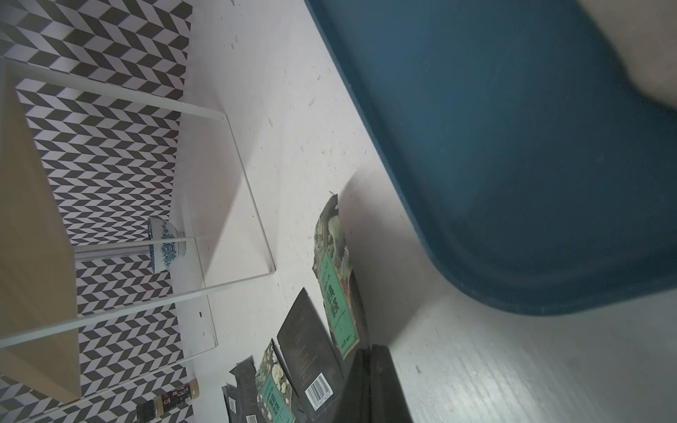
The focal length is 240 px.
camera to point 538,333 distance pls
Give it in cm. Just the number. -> 8.3
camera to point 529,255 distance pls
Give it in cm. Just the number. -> 8.1
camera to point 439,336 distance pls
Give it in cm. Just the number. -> 10.9
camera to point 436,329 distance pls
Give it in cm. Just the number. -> 11.0
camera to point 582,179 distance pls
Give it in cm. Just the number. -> 7.0
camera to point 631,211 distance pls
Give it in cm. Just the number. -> 6.3
